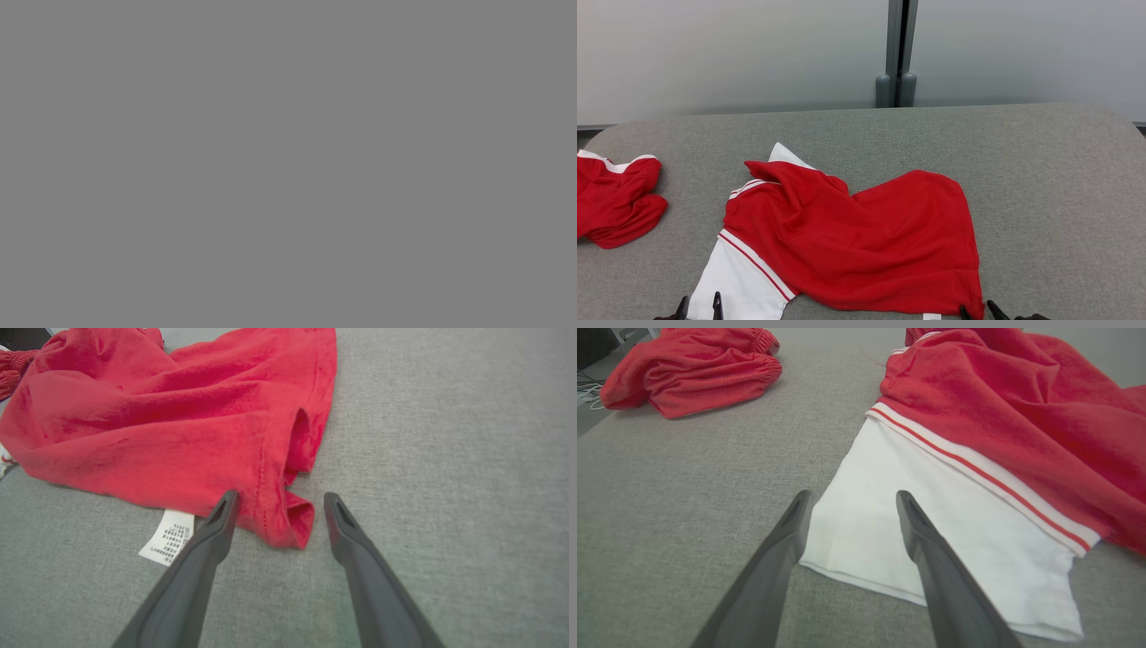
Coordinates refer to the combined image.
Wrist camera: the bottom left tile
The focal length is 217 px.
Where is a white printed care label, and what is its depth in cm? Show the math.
Location: (172, 537)
Edges: (154, 561), (185, 513)
Apparent span = √((185 - 154)² + (561 - 513)²) = 57 px
Actual span ≈ 3.0 cm
Distance = focal length × actual span / apparent span = 217 × 3.0 / 57 = 11.4 cm
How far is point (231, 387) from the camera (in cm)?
14.9
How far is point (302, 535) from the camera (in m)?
0.103
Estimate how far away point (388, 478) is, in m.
0.111
